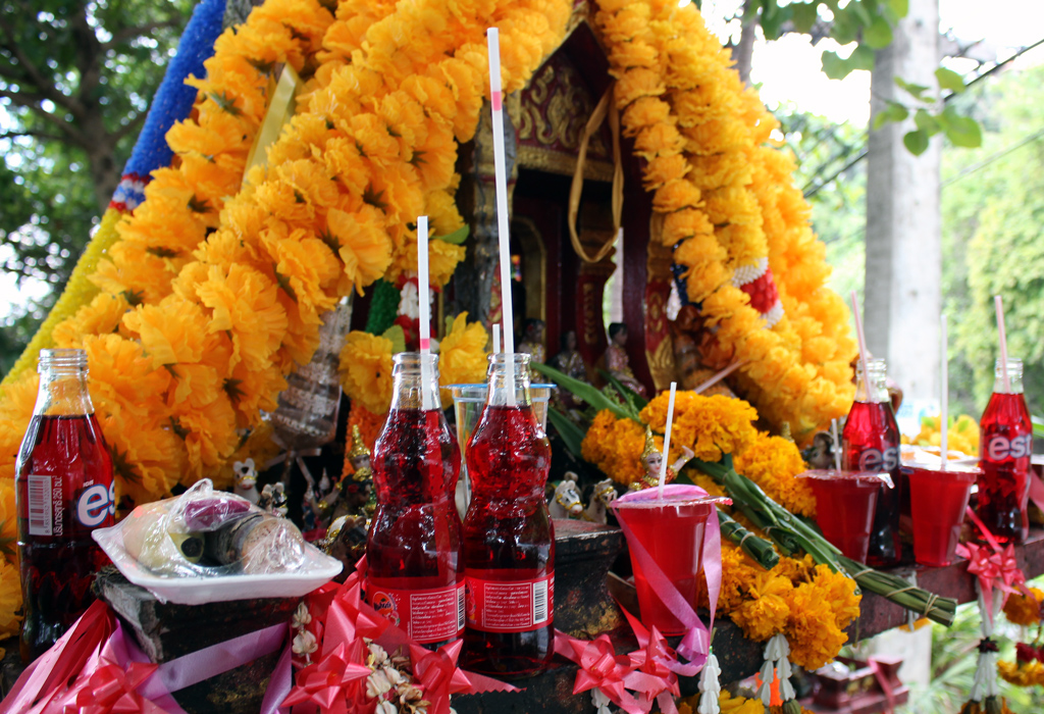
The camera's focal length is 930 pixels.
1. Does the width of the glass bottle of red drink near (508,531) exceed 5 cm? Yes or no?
Yes.
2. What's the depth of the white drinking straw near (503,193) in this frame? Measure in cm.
65.0
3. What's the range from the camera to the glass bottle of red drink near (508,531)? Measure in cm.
65.8
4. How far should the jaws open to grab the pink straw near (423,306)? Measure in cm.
0.6
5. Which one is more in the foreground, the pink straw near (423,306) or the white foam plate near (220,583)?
white foam plate
